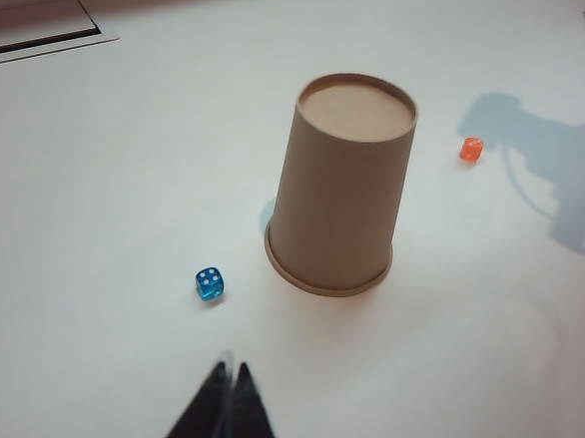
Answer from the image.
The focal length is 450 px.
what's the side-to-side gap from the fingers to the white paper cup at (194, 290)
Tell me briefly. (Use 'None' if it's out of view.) None
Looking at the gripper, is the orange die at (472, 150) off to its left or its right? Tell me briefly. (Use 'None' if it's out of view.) Confirmed: right.
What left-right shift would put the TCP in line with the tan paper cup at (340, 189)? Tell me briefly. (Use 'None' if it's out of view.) Around 4 centimetres right.
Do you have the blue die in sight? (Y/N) Y
